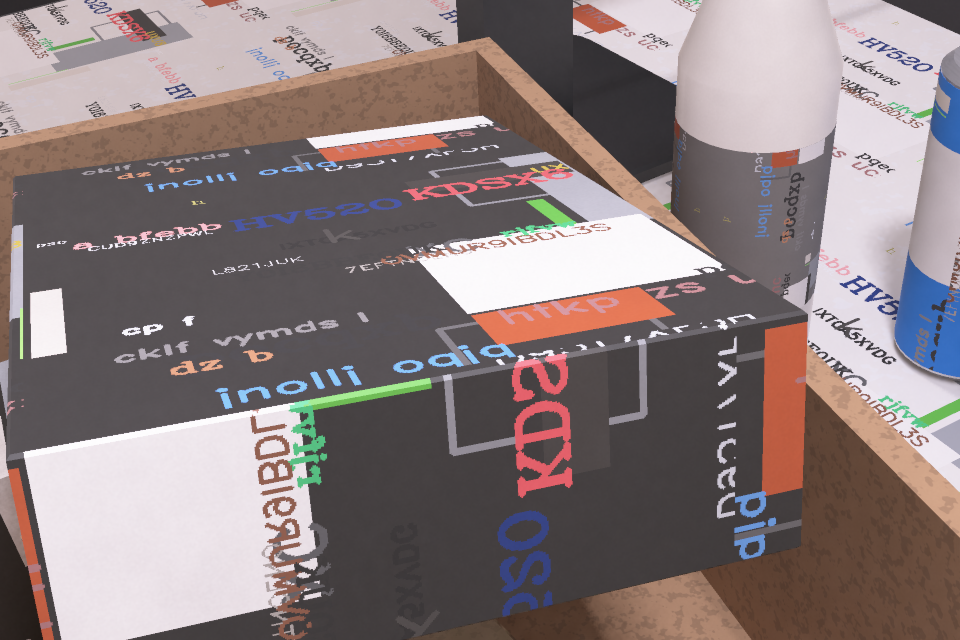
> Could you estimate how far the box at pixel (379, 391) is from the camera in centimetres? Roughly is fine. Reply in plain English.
That's 25 cm.
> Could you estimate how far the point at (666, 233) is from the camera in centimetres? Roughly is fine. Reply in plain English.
That's 33 cm.
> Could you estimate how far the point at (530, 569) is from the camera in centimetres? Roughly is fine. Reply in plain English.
That's 28 cm.
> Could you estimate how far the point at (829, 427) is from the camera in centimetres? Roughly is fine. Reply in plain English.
That's 36 cm.
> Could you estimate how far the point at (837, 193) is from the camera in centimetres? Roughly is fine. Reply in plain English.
That's 68 cm.
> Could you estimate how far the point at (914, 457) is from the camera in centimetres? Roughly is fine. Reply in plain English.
That's 34 cm.
